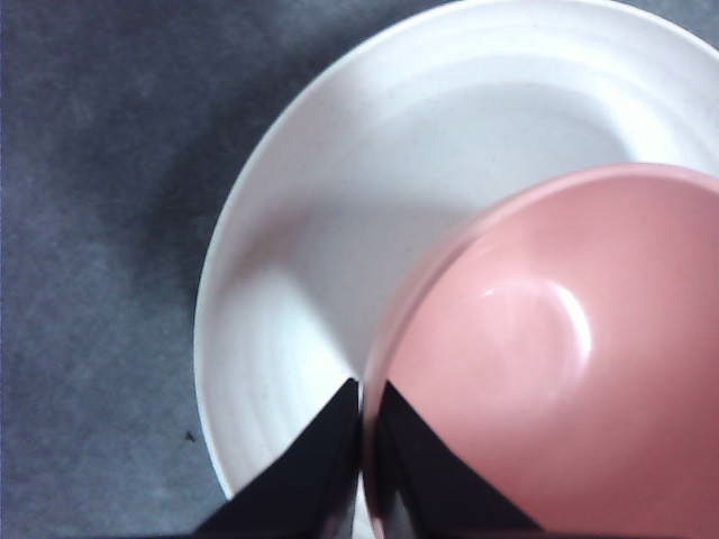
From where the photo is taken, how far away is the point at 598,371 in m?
0.164

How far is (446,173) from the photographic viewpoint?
166 mm

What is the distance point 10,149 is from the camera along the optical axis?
0.153 m

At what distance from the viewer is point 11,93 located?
0.497 feet

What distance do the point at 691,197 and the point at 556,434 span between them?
0.083 meters

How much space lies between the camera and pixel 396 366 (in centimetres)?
14.6

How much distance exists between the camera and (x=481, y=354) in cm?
16.0

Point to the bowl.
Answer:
(563, 359)

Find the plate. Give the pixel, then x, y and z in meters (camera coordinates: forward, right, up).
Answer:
[371,191], at (0.162, 0.001, 0.025)

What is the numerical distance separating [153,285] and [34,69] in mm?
73

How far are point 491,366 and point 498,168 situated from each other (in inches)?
2.52

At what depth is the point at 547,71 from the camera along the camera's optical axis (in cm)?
15.9

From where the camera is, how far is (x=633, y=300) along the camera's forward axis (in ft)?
0.507

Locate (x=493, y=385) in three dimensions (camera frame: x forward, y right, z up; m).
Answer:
(0.162, 0.040, -0.037)

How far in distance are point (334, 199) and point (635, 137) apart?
100 mm

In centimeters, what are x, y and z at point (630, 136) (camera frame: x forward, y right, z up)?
(16.7, 8.5, 4.4)
